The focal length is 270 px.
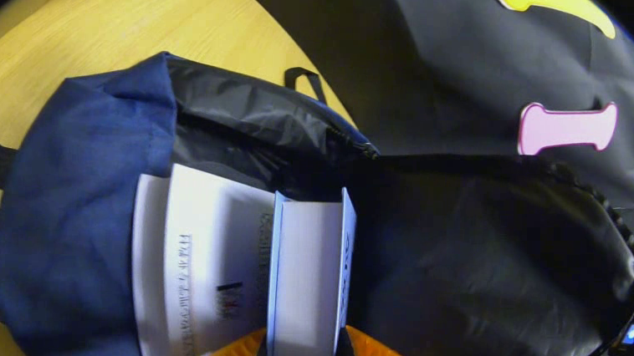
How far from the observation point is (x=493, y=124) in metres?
0.441

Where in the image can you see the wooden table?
(112, 12)

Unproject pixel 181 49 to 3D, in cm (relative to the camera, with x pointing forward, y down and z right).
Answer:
(19.7, -14.1, -12.0)

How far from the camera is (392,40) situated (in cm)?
37.4

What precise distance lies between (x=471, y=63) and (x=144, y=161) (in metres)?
0.485

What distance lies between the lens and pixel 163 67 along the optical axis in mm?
144

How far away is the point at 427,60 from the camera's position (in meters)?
0.386

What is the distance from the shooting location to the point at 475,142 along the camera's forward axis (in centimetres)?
48.1

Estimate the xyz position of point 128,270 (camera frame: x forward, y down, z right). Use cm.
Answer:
(12.2, 5.7, -11.4)

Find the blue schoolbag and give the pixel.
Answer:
(71,221)

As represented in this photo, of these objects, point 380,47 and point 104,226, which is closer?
point 104,226

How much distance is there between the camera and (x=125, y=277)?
11.9cm

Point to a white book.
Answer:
[196, 262]

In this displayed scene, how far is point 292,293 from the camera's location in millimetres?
118

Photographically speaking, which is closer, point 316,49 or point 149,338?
point 149,338

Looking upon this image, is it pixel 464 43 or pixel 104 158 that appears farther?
pixel 464 43

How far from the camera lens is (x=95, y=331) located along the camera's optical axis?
8.8 centimetres

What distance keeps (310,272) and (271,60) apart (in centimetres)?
31.9

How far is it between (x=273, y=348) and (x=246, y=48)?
1.099 ft
